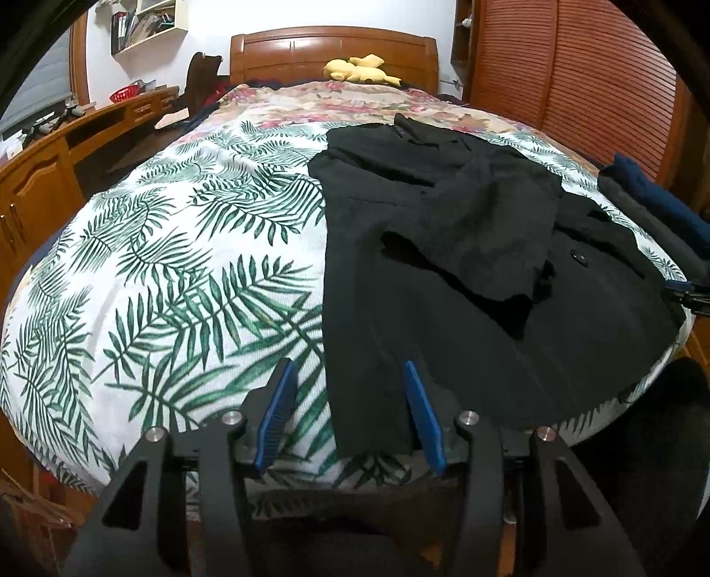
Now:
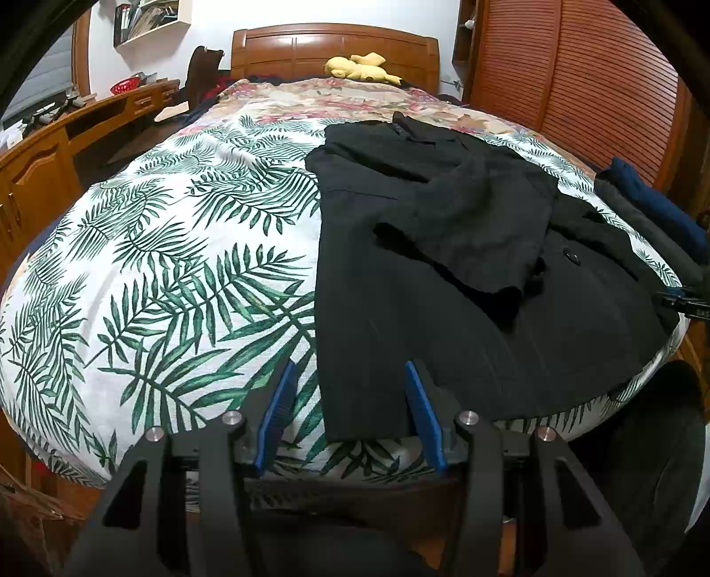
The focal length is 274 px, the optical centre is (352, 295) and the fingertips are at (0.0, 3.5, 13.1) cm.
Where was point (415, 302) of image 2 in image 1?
[425, 313]
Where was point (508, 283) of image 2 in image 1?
[518, 290]
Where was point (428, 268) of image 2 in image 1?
[437, 277]
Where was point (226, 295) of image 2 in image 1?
[233, 310]
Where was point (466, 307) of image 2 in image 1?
[475, 316]
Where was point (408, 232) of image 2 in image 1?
[415, 241]
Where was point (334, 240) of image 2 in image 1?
[341, 251]
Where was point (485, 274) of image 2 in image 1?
[494, 281]
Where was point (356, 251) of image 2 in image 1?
[363, 262]
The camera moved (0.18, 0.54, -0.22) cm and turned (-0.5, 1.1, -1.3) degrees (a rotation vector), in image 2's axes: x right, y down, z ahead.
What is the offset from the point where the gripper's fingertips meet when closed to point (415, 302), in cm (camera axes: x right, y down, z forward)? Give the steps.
In image 1: (425, 313)
Lens distortion: small
With the camera's turn undone = (425, 313) rotated by (0.5, -1.1, 1.3) degrees = (419, 312)
Disparity in y = 312 - 302 = 10 px
Pixels from centre = 312 - 295 = 17 px
Depth = (focal length * move down - pixels from centre * move ahead) / disparity = (274 * 0.54 - 17 * (-0.22)) / 10 = (147.96 - (-3.74)) / 10 = 151.7 / 10 = 15.2 cm
Right of the camera = (x - centre x) * depth / focal length = (415 - 352) * 15.2 / 274 = 3.5 cm
Down from the camera = (y - centre y) * depth / focal length = (302 - 295) * 15.2 / 274 = 0.4 cm
From the fingertips = (right, down, depth) - fingertips = (3.5, 0.4, 15.2) - (0.0, 3.5, 13.1) = (3.5, -3.1, 2.1) cm
If I closed now, would that point be between the fingertips? no
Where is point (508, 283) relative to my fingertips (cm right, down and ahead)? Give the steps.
In image 1: (518, 290)
Lens distortion: too large to triangulate
Depth by eye ~ 15.5 cm
Right of the camera ~ 10.0 cm
Down from the camera ~ -0.8 cm
From the fingertips = (right, down, depth) - fingertips = (10.0, -0.8, 15.5) - (0.0, 3.5, 13.1) = (10.0, -4.3, 2.4) cm
If I closed now, would that point be between the fingertips? no
